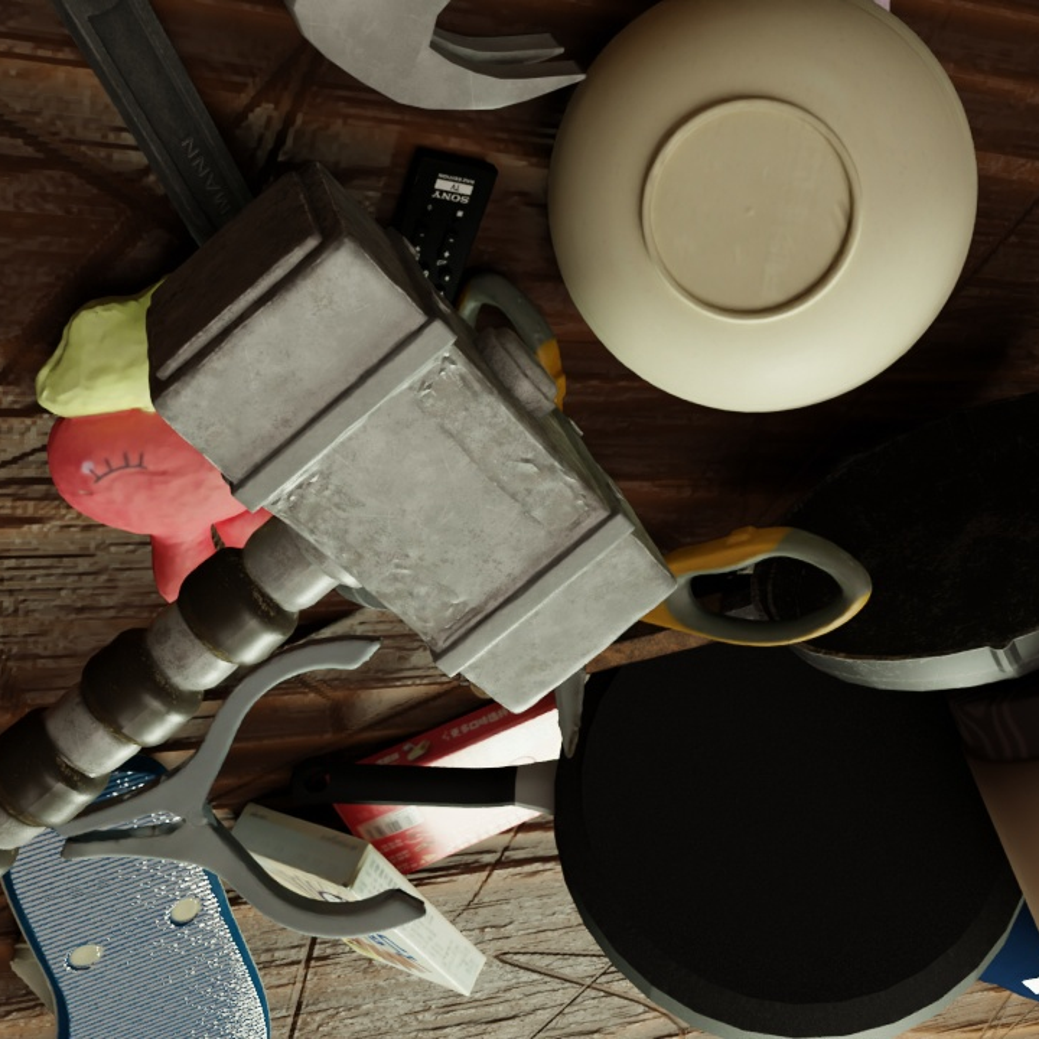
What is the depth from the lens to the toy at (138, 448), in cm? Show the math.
Edges: (73, 313), (202, 562)
True size parallel to the image plane ≈ 10.2 cm
Size in pixels = √((202 - 73)² + (562 - 313)²) = 280 px
Focal length ≈ 1320 px
Depth = focal length · true size / size in pixels = 1320 · 10.2 / 280 = 48.1 cm
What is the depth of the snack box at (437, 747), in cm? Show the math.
Edges: (348, 829), (560, 732)
True size parallel to the image plane ≈ 12.4 cm
Size in pixels = √((560 - 348)² + (829 - 732)²) = 233 px
Depth = focal length · true size / size in pixels = 1320 · 12.4 / 233 = 70.2 cm
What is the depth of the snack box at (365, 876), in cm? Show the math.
Edges: (253, 803), (466, 996)
True size parallel to the image plane ≈ 15.0 cm
Size in pixels = √((466 - 253)² + (996 - 803)²) = 287 px
Depth = focal length · true size / size in pixels = 1320 · 15.0 / 287 = 69.0 cm
